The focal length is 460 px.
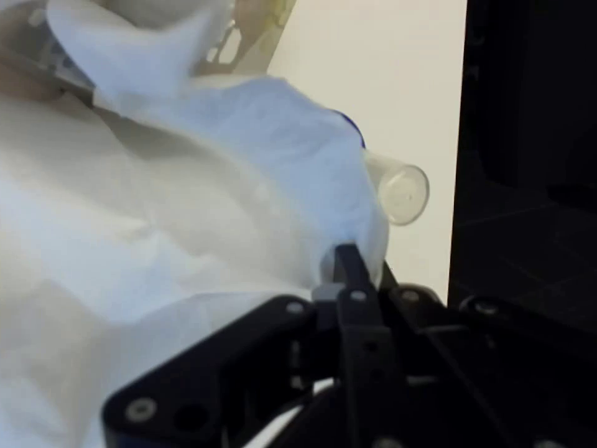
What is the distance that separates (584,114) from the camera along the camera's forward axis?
2.964ft

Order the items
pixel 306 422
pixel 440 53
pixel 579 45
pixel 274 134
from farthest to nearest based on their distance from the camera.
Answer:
1. pixel 579 45
2. pixel 440 53
3. pixel 274 134
4. pixel 306 422

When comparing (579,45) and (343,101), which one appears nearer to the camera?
(343,101)

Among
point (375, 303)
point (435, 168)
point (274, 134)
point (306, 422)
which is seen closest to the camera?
point (306, 422)

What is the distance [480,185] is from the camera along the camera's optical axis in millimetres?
1529

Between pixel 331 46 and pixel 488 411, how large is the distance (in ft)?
1.038

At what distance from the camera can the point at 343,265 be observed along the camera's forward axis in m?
0.152

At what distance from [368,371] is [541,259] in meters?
2.005

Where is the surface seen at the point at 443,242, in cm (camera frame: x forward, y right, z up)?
(48.4, 15.0, -2.0)

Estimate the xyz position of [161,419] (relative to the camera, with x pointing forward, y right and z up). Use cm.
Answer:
(8.2, -2.5, -3.6)

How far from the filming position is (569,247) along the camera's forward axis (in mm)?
1936

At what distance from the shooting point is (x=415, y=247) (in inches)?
18.34

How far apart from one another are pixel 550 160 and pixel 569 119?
0.267 feet

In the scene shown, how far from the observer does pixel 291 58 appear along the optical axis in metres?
0.336

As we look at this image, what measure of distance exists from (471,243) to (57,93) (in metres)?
1.536

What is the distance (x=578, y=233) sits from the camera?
1939 millimetres

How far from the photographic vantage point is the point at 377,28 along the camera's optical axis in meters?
0.365

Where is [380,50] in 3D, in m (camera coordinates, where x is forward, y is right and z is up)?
(0.372, 0.066, 0.140)

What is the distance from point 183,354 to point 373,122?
1.065 ft

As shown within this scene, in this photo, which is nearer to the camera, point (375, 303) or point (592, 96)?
point (375, 303)

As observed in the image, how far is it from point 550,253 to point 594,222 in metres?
0.284

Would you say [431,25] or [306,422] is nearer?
[306,422]

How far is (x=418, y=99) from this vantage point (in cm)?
40.7
